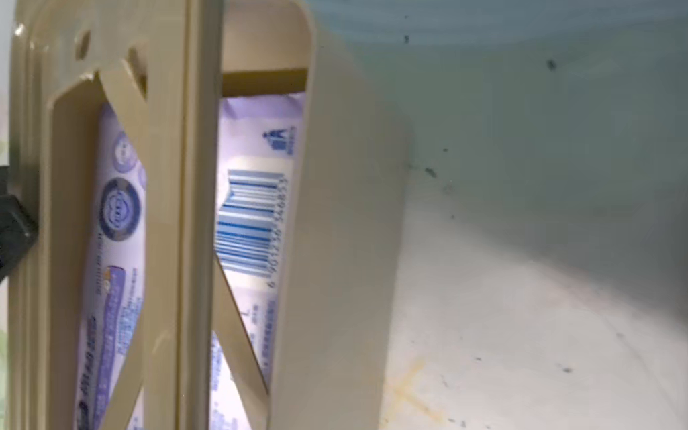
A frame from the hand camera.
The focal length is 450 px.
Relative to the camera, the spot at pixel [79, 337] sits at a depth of 0.148 m.
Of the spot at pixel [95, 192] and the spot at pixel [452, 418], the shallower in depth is the spot at pixel [95, 192].
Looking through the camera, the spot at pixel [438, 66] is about 0.187 m away.
